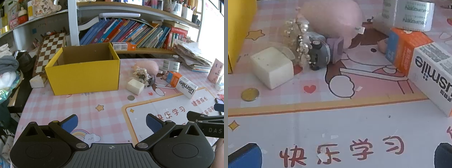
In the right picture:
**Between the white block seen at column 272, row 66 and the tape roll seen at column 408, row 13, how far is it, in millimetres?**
About 207 millimetres, straight-line.

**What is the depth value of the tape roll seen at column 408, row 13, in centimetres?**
Estimated at 37.7 centimetres.

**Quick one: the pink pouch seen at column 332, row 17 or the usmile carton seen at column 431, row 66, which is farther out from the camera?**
I think the pink pouch.

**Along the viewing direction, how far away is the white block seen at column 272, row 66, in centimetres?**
34.7 centimetres.

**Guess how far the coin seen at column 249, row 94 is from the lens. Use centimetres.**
I'd estimate 34.4 centimetres.

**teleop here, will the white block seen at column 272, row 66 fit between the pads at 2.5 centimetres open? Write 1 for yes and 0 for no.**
0

